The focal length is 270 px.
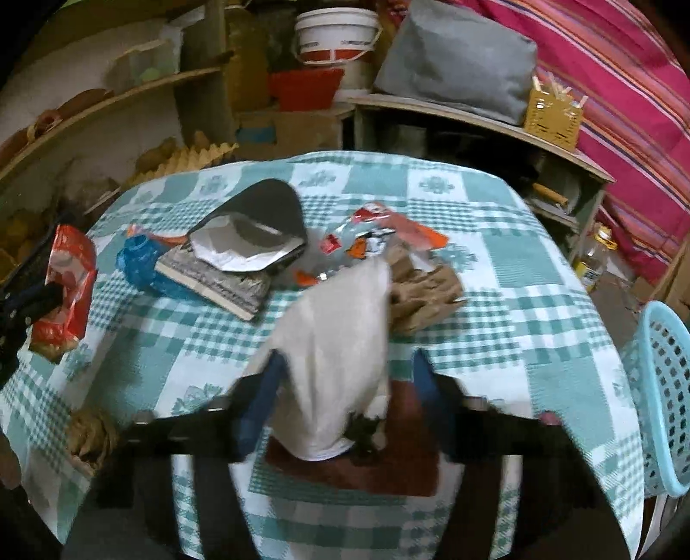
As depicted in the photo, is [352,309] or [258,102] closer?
[352,309]

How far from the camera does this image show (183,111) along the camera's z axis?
640 mm

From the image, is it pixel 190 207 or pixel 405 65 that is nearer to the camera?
pixel 190 207

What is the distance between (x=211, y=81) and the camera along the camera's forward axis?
534mm

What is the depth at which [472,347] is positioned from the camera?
0.161m

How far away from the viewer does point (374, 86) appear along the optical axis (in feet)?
2.439

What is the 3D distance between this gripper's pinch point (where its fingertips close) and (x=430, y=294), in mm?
59

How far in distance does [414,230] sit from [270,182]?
0.122 metres

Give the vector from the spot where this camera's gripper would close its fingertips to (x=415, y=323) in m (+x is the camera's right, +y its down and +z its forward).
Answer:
(0.039, -0.013, 0.021)

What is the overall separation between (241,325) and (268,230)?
0.070 metres

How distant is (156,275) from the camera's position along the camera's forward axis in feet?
0.581

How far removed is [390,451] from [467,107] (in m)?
0.798

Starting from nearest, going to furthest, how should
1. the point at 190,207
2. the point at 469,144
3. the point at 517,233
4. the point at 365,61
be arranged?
the point at 517,233 < the point at 190,207 < the point at 365,61 < the point at 469,144

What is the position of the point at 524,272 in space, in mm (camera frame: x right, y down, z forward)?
(168, -10, 210)

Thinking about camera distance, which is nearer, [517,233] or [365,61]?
[517,233]

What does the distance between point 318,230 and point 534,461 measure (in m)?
0.244

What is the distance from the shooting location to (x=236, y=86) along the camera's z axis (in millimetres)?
586

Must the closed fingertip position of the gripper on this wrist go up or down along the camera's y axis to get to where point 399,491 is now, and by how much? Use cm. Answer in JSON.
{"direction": "down", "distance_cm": 6.4}

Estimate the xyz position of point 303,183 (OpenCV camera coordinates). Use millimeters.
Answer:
(-56, -131, 332)

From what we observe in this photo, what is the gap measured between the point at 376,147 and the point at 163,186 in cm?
64.7

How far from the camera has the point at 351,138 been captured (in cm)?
69.8

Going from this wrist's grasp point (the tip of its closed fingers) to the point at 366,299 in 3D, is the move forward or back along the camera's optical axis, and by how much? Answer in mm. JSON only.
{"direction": "back", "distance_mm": 30}

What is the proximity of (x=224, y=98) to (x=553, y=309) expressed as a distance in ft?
2.813

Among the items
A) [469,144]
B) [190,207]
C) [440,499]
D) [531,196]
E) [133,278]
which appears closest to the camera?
[440,499]

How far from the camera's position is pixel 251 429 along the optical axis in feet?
0.226

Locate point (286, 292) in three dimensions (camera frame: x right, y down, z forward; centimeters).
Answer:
(-4.5, 0.7, 19.7)

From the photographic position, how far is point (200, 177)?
1.170 feet
